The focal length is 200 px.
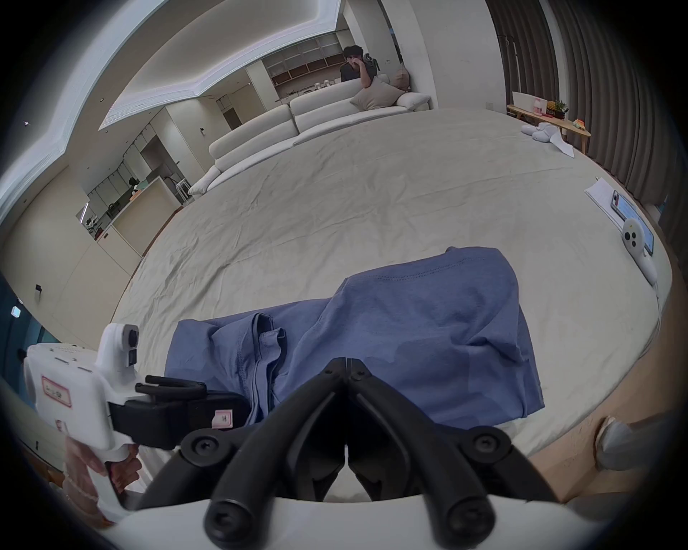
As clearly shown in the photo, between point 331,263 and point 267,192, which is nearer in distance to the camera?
point 331,263

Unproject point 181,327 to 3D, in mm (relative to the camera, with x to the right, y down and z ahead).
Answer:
(-276, 89, 269)

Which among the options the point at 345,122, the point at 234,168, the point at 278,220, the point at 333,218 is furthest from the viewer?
the point at 234,168

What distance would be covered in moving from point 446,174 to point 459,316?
29.7 cm

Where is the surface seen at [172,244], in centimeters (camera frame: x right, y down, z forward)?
(-67.6, -12.2, 61.2)

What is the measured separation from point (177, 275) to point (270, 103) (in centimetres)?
590.5

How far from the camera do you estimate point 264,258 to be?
12.89 inches

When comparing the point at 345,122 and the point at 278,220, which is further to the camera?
the point at 345,122

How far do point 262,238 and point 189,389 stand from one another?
302 mm

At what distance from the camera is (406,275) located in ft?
0.605

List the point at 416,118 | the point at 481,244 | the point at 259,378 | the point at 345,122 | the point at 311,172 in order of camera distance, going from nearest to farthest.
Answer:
the point at 259,378, the point at 481,244, the point at 311,172, the point at 416,118, the point at 345,122

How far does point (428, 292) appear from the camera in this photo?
6.58 inches

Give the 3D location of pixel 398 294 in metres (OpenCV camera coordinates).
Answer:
(0.049, 0.017, 0.179)

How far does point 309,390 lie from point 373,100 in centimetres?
235.2

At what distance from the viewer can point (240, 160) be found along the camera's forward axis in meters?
2.022

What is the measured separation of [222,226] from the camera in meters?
0.485

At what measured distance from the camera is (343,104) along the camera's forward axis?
168.0 cm

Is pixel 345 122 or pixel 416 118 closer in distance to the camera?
pixel 416 118

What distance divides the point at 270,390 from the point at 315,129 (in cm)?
212.5

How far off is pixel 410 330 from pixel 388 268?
0.214 feet

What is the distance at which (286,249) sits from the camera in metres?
0.324

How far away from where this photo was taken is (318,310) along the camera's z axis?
8.68 inches

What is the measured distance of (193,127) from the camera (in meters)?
3.182
